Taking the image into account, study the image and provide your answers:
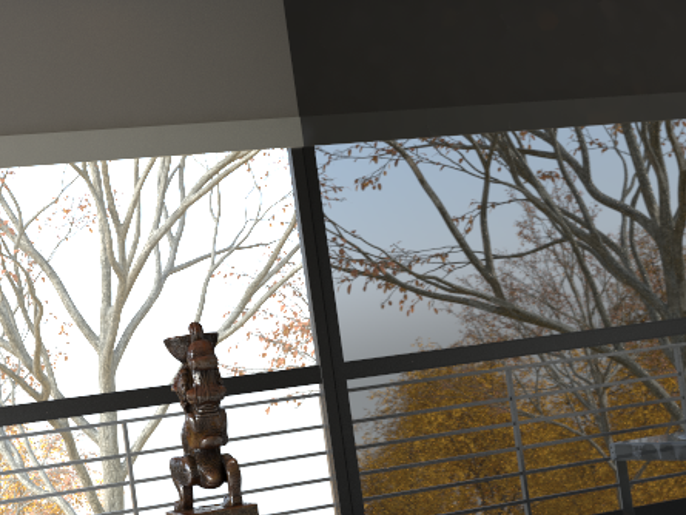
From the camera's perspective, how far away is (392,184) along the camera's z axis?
5.81 m

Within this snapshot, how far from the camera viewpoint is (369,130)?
6.01 m

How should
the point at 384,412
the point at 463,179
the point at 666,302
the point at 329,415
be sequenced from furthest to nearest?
the point at 329,415, the point at 384,412, the point at 463,179, the point at 666,302

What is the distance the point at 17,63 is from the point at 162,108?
71cm

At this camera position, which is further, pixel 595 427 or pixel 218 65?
pixel 218 65

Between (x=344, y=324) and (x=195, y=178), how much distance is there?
8.55 ft

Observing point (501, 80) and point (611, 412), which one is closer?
point (611, 412)

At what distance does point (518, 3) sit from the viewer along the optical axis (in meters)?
4.57

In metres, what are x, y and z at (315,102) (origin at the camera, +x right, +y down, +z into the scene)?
(-0.13, -0.75, 6.68)

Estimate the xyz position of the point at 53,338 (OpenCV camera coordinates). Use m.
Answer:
(-1.72, 0.48, 8.14)

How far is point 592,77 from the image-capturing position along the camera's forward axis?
415cm

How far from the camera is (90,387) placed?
818cm

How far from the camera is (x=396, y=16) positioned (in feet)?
18.3

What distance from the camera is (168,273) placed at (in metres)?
21.0

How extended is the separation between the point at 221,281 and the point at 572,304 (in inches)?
182

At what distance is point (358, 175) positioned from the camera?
20.3 feet

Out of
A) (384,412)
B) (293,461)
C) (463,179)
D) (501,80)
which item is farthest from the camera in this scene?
(293,461)

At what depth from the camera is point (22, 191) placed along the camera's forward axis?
850 cm

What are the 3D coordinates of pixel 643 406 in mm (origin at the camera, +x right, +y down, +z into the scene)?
(897, 444, 4038)

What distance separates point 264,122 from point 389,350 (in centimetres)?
149

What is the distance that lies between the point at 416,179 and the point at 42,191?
364 centimetres

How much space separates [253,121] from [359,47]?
1011 mm
